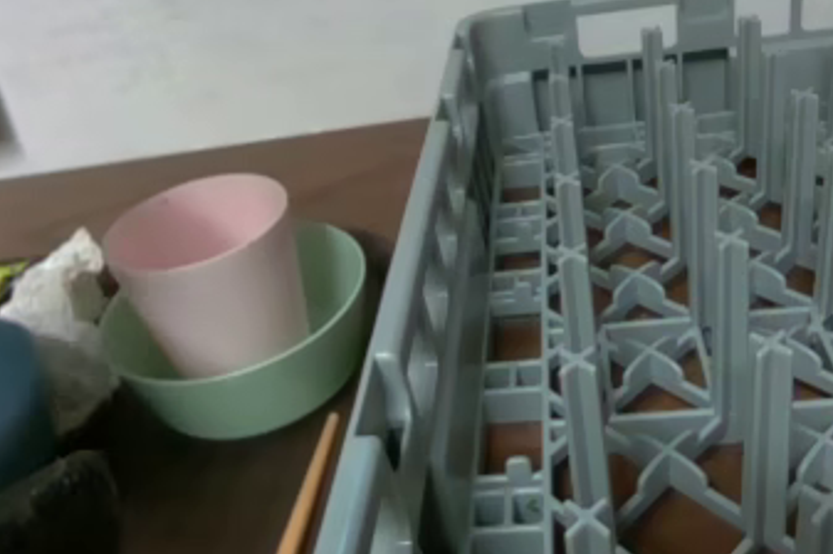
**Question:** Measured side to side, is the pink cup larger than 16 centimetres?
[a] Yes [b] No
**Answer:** b

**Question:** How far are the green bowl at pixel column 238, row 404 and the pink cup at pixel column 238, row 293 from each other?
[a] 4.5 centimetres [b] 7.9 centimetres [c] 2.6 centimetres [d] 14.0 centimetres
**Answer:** a

